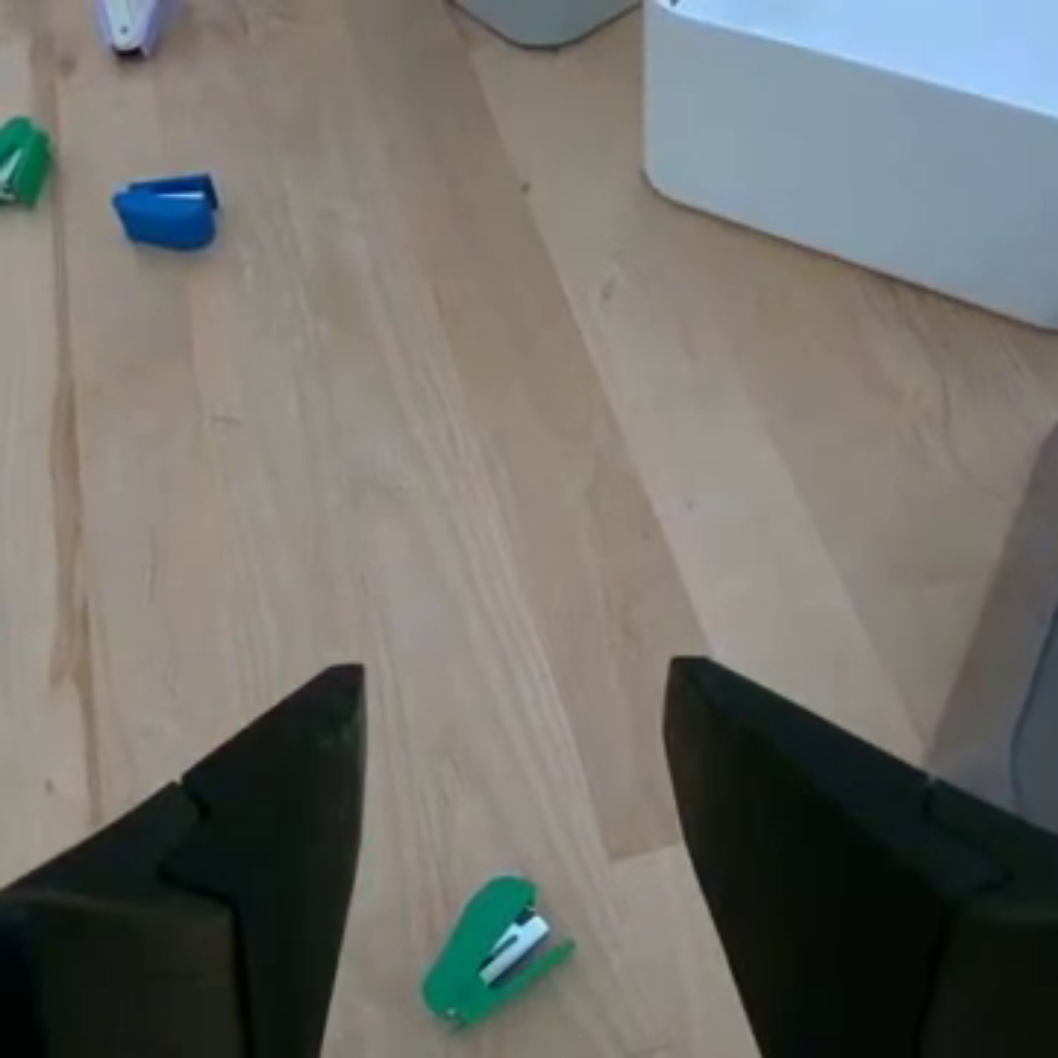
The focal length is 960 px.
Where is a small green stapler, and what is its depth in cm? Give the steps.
Position in the image: (489, 947)
Edge pixels: (424, 999), (540, 909)
Size in the image = √((540 − 424)² + (999 − 909)²) = 147 px
Real size ≈ 3.6 cm
Depth = focal length × real size ÷ size in the image = 960 × 3.6 ÷ 147 = 23.5 cm
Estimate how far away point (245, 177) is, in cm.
40.4
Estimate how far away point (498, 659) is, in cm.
29.3
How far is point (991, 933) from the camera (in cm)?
5.4
